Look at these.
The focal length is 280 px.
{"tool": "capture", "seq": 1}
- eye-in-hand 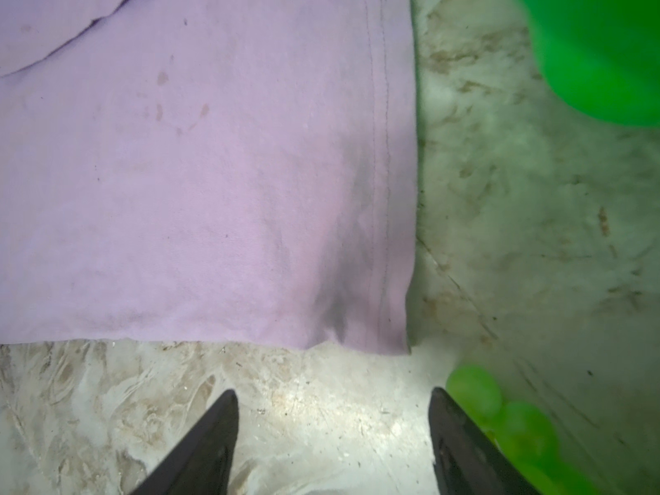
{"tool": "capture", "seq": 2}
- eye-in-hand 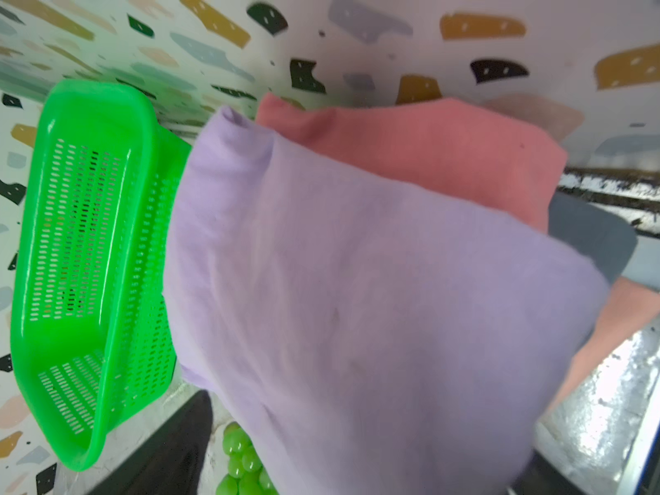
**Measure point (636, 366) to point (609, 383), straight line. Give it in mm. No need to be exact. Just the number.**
16

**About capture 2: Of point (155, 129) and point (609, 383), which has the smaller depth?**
point (609, 383)

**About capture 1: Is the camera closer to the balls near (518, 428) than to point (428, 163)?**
yes

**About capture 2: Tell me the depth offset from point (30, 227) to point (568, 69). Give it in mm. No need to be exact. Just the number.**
-254

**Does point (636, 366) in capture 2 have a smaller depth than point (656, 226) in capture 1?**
no

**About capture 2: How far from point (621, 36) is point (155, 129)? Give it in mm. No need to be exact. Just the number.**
296

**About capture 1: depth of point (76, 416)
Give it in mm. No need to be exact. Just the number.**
228

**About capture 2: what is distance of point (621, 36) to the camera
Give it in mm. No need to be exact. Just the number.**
97

